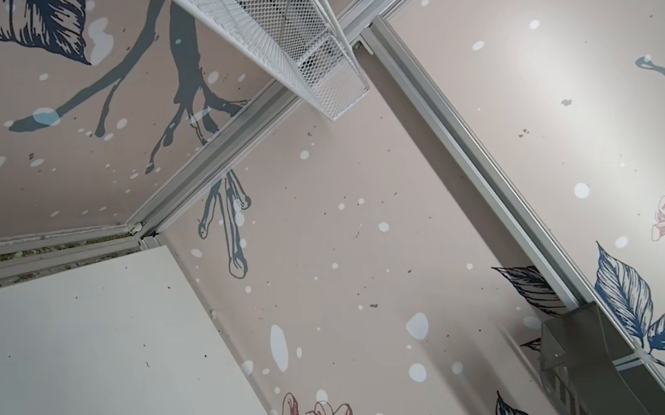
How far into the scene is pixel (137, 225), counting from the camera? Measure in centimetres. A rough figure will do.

62 centimetres

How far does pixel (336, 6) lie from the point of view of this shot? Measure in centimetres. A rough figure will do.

52 centimetres

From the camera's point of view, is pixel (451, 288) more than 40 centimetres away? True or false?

true

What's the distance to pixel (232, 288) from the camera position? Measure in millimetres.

633 millimetres

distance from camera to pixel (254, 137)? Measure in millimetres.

595 millimetres

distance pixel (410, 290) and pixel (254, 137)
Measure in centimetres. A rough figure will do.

30 centimetres

